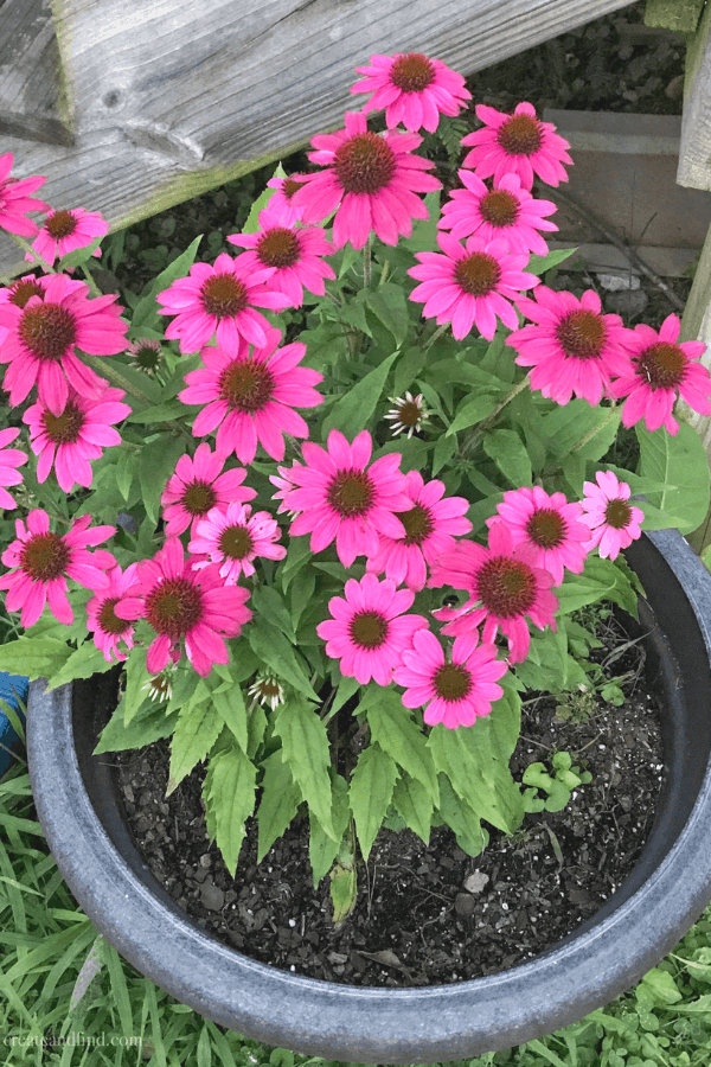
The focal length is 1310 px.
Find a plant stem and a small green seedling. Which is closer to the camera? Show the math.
Plant stem: pixel (492, 416), depth ≈ 87.3 cm
Small green seedling: pixel (552, 784), depth ≈ 105.6 cm
Compare the depths: 87.3 < 105.6
Closer: plant stem
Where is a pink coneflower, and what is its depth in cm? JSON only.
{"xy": [366, 183], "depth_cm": 73.8}
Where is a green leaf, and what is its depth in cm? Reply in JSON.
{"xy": [307, 755], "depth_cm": 88.1}
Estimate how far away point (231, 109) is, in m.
1.03
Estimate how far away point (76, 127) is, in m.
1.04
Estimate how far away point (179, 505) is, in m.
0.80
